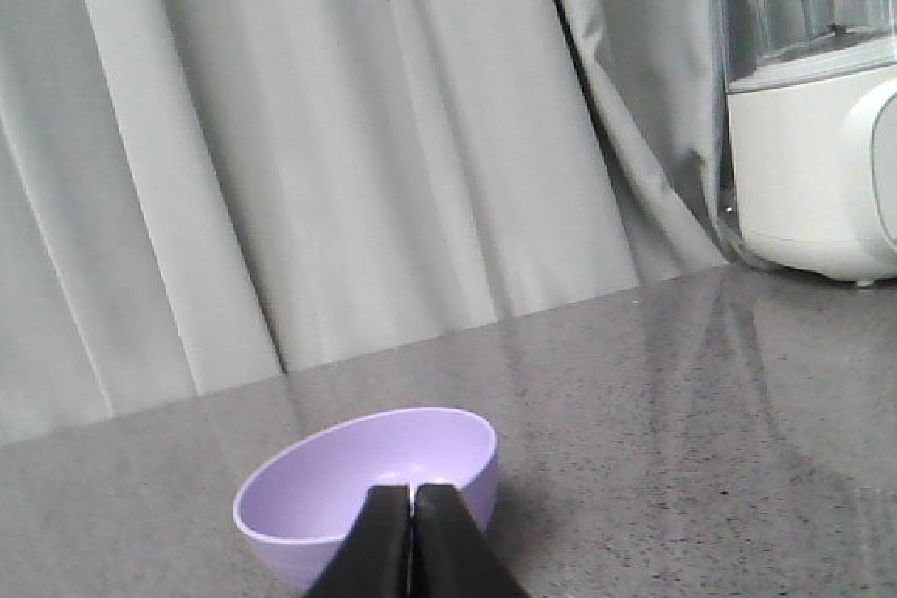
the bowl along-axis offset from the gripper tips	25.3 cm
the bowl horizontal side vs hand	left
